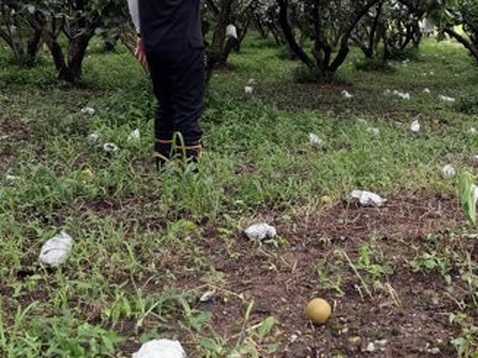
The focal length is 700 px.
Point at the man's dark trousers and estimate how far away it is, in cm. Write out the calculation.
Position in the image: (177, 101)
Opposite edges: (177, 50), (186, 160)
Size in pixels = √((186 − 177)² + (160 − 50)²) = 110 px
Real size ≈ 68.2 cm
Distance from the camera = focal length × real size / size in pixels = 700 × 68.2 / 110 = 434.0 cm
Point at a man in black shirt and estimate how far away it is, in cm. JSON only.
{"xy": [174, 15], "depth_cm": 411.1}
